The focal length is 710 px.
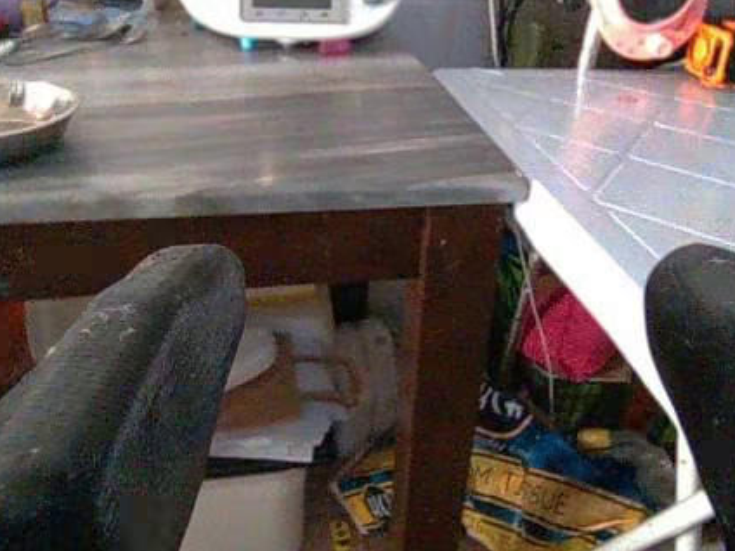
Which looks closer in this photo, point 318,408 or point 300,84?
point 300,84

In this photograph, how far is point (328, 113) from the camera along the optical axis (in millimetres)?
615

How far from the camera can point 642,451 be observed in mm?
894

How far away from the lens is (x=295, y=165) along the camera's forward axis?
19.96 inches

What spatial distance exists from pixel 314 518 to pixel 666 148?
80.3 cm

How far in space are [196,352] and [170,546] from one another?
2.1 cm

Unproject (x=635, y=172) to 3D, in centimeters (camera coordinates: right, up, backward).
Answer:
(20.5, 7.9, -52.5)

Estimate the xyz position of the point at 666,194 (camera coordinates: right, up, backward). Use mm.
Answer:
(213, 58, -488)

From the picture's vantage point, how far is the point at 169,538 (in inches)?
3.01

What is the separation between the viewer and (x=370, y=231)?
523mm

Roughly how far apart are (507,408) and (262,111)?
1.923 feet

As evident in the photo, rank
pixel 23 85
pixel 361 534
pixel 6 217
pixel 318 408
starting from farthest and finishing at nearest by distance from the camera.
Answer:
1. pixel 361 534
2. pixel 318 408
3. pixel 23 85
4. pixel 6 217

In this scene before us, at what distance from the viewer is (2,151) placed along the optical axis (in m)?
0.473

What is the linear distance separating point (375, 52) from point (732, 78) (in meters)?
0.408

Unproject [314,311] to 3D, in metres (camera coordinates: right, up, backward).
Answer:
(-0.083, -0.054, -1.117)

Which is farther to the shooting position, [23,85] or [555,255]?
[23,85]

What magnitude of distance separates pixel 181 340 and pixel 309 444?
2.856ft

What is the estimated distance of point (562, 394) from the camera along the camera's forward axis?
104.5 cm

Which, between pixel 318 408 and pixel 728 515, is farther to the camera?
pixel 318 408

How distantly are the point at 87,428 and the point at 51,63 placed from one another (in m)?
0.774

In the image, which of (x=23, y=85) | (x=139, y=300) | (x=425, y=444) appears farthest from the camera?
(x=425, y=444)

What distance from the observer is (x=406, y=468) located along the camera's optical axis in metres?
0.678

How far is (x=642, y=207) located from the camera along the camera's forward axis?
1.534 ft
